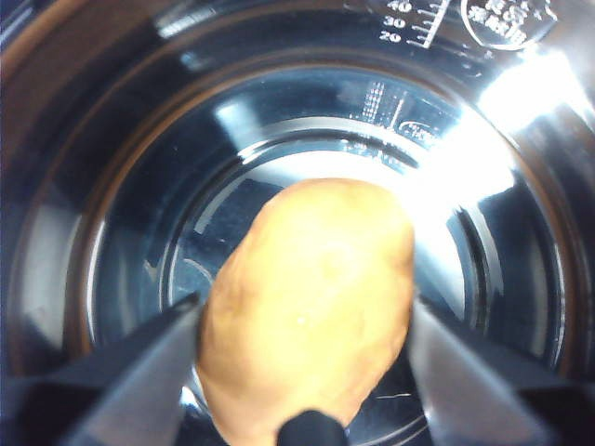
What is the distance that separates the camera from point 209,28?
138 millimetres

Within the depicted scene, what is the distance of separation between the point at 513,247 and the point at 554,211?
2.1 cm

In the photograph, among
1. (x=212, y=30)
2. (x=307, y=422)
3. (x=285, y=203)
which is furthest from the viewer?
(x=212, y=30)

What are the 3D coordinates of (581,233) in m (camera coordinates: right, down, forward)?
(0.092, 0.004, 0.140)

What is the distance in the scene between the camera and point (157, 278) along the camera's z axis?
0.176m

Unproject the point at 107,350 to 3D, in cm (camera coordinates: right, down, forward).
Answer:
(-4.3, 2.8, 9.1)

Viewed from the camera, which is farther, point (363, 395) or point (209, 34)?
point (209, 34)

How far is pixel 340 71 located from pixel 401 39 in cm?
2.7

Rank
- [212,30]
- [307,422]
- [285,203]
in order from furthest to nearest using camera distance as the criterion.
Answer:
[212,30]
[285,203]
[307,422]

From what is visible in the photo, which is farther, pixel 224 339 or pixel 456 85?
pixel 456 85

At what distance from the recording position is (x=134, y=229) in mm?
169

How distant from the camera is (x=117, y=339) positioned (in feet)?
0.313

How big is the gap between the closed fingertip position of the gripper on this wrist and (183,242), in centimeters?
7.4

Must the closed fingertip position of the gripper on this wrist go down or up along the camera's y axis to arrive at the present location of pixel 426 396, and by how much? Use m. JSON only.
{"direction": "down", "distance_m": 0.026}

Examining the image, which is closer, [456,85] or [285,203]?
[285,203]

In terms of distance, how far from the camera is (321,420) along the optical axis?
9.5 cm

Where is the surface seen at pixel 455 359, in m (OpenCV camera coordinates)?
(0.038, 0.035, 0.106)

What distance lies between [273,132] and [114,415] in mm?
128

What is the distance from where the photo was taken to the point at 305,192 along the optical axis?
0.117 metres

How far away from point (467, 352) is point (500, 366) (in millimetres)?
11

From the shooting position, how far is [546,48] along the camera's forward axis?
0.124 metres

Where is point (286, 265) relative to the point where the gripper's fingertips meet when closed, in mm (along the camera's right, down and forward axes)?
(-5, -15, -26)

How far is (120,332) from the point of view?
161mm

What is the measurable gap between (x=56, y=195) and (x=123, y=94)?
40 millimetres

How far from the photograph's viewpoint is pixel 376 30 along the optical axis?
144 millimetres

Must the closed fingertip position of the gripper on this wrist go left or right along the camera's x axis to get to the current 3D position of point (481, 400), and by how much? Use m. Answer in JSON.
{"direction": "right", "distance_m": 0.040}

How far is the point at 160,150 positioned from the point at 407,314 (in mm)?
112
